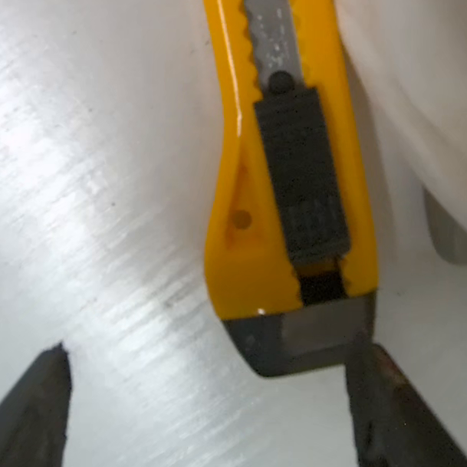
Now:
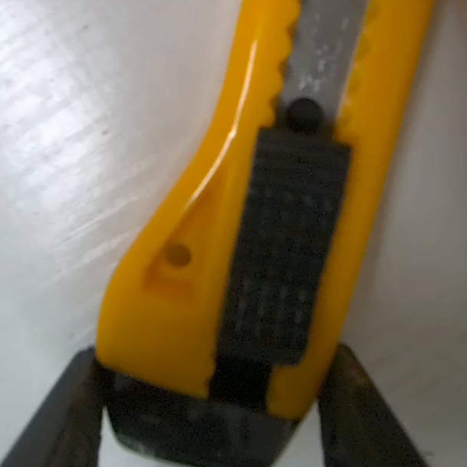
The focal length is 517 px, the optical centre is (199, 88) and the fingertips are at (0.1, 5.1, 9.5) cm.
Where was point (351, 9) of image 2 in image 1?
[278, 2]
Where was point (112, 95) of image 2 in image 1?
[94, 81]
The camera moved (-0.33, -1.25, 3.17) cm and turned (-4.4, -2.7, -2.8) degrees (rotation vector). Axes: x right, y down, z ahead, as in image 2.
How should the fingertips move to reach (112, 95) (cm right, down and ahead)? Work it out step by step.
Match in image 1: (94, 81)
Lens distortion: small
With the camera's turn undone = (94, 81) rotated by (4.4, 2.7, 2.8) degrees = (120, 37)
Disparity in y = 37 - 95 = -58 px
Pixels from centre = 37 - 88 = -51 px
Depth = (focal length × move down - pixels from centre × move ahead) / disparity = (517 × (-1.25) - (-51) × 3.17) / (-58) = (-646.25 - (-161.67)) / (-58) = -484.58 / (-58) = 8.4 cm
Right of the camera = (x - centre x) × depth / focal length = (112 - 199) × 8.4 / 517 = -1.4 cm
Down from the camera = (y - centre y) × depth / focal length = (95 - 88) × 8.4 / 517 = 0.1 cm
From the fingertips = (right, down, depth) - fingertips = (-1.4, 0.1, 8.4) - (0.1, 5.1, 9.5) = (-1.5, -5.0, -1.1) cm
Between the fingers? no
